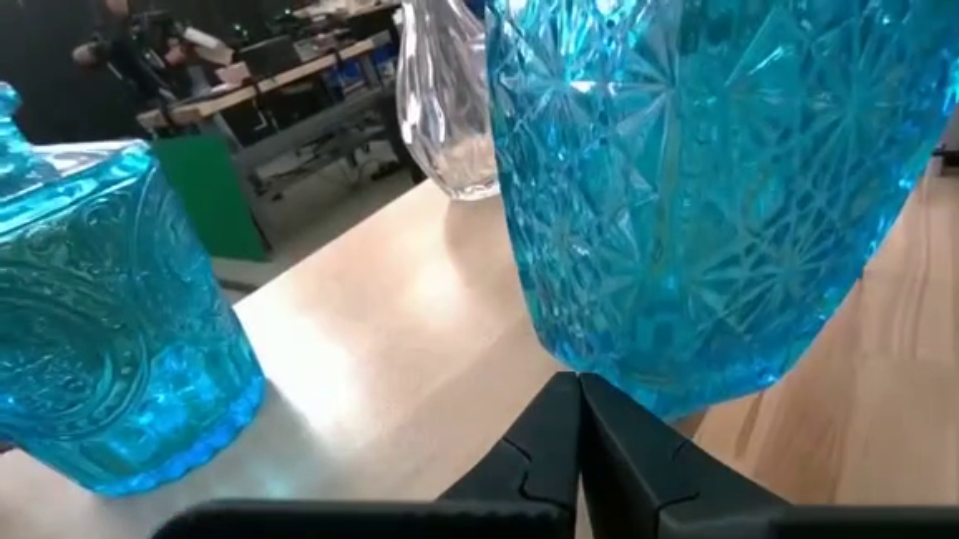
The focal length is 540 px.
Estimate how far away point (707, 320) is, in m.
0.103
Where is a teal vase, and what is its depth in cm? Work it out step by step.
Location: (130, 372)
Opposite edges: (131, 141), (131, 491)
Apparent size = 491 - 141 = 350 px
Actual size: about 8.9 cm
Depth = focal length * actual size / apparent size = 540 * 8.9 / 350 = 13.7 cm
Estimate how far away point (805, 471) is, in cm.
26.0
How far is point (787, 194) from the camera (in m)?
0.091
